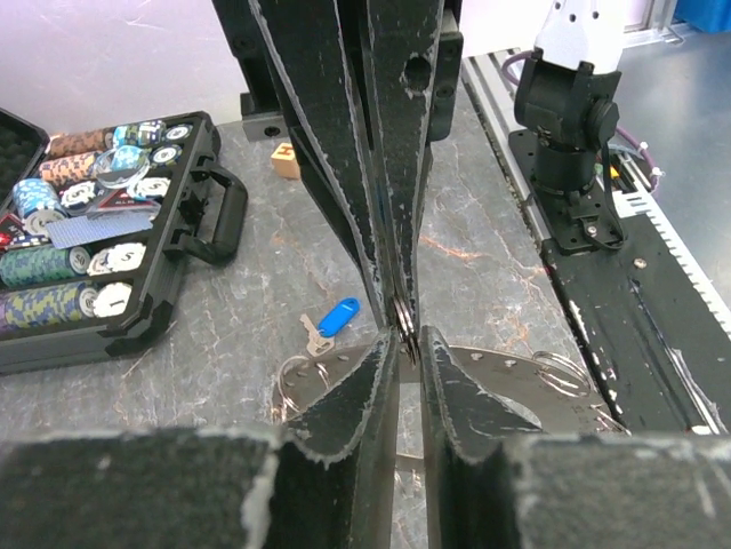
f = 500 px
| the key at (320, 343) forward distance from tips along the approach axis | 16 cm |
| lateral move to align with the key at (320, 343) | left by 8 cm |
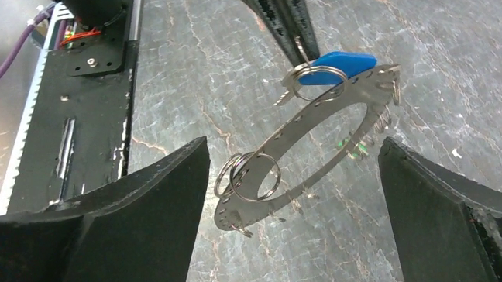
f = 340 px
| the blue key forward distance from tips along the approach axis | 2 cm |
